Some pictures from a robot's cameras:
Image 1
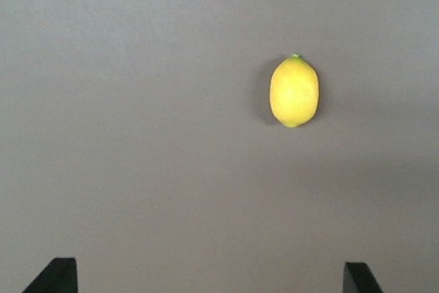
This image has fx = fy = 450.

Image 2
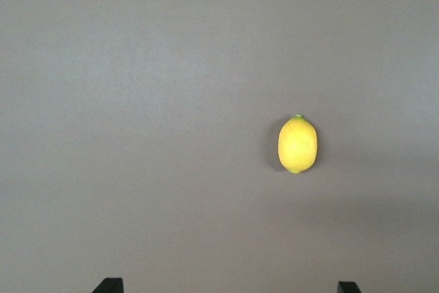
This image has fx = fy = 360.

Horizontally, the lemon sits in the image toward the right.
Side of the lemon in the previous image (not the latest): right.
